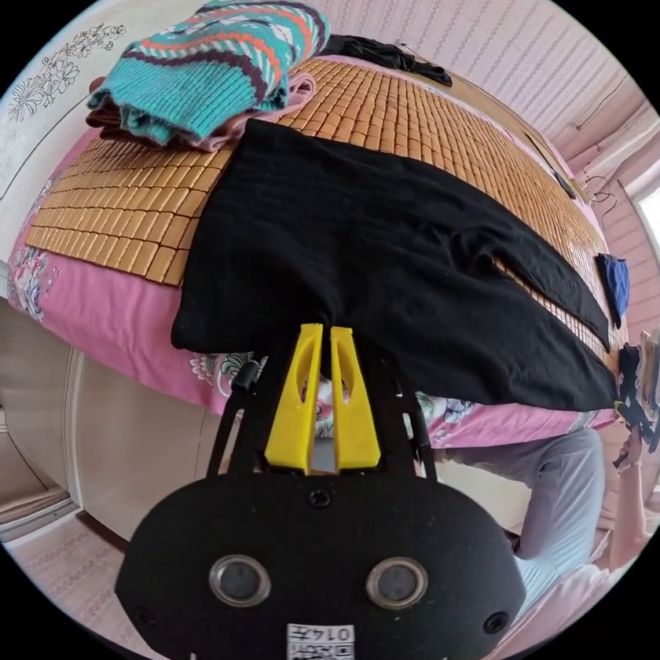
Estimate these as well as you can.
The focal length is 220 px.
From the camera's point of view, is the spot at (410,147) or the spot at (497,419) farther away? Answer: The spot at (410,147) is further away.
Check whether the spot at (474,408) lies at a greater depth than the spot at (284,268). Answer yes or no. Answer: yes
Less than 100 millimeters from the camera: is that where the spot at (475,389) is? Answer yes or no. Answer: no
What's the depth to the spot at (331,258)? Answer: Approximately 238 millimeters.
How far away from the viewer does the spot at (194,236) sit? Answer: 217 millimeters or so.
